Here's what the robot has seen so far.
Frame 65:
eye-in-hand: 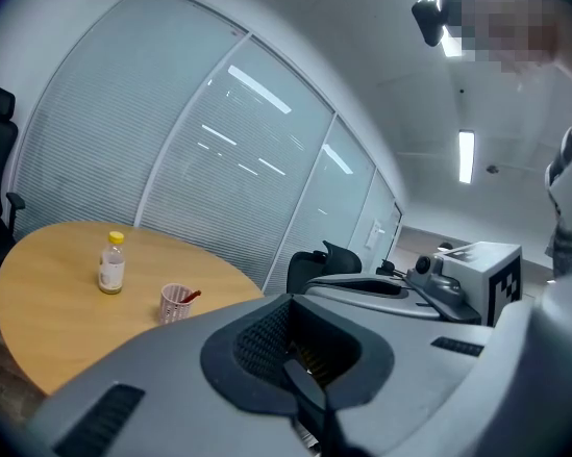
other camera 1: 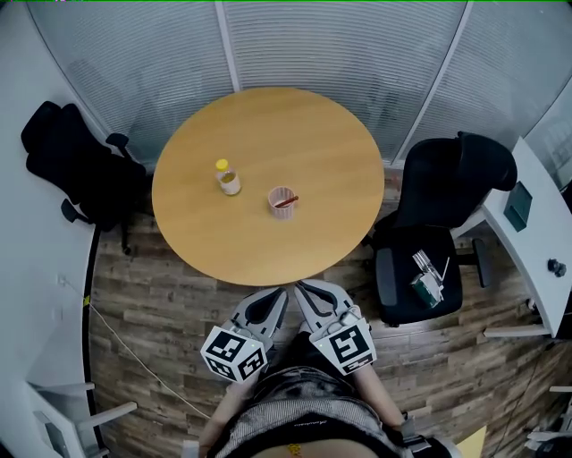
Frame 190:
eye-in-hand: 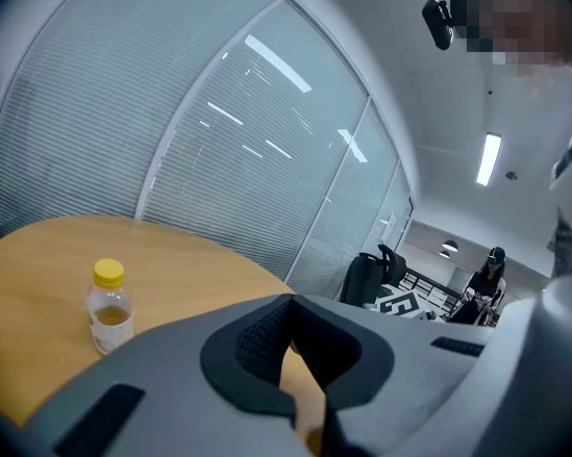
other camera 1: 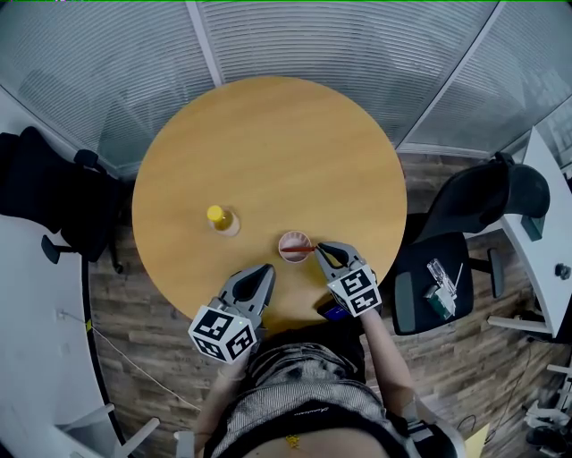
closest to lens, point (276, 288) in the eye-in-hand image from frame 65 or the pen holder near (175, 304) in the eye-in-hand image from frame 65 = The pen holder near (175, 304) in the eye-in-hand image from frame 65
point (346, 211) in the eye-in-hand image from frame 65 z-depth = 193.5 centimeters
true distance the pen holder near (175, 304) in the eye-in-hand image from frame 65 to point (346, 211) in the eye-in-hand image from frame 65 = 196.1 centimeters
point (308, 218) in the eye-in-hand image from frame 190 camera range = 126.5 centimeters
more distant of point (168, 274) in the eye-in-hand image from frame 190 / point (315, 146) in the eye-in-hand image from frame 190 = Point (315, 146) in the eye-in-hand image from frame 190
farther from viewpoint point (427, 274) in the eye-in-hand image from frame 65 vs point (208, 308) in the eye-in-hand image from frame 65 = Point (208, 308) in the eye-in-hand image from frame 65
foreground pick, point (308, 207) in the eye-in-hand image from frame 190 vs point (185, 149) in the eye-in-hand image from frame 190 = Point (185, 149) in the eye-in-hand image from frame 190
